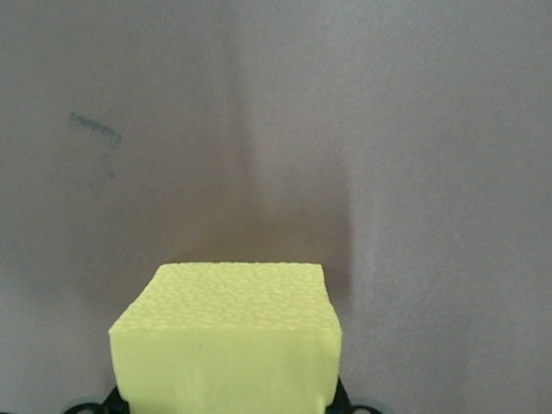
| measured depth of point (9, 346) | 175mm |
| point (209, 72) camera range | 159mm |
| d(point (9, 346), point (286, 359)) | 127mm |
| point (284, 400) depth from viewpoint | 115mm |
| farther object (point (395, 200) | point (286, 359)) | point (395, 200) |
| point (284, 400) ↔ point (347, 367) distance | 68mm |
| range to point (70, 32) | 156mm |
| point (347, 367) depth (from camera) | 176mm |
